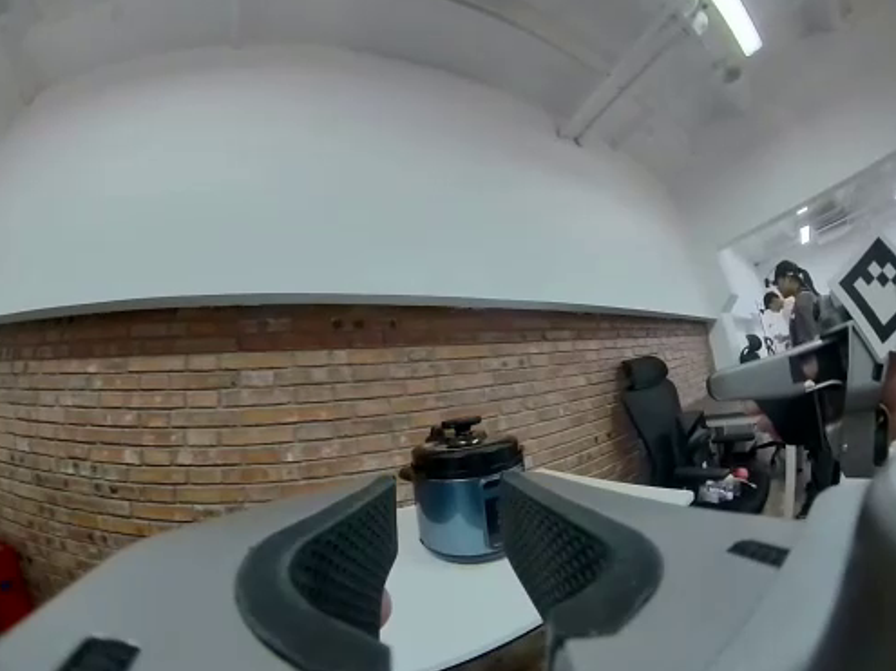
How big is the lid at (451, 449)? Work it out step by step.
Physical span: about 21.0 cm
Edge pixels: (414, 453), (516, 442)
Span in the image = sqrt((516 - 414)^2 + (453 - 442)^2) = 103 px
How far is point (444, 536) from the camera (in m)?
0.457
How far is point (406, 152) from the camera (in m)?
1.050
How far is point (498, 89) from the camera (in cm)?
155.6
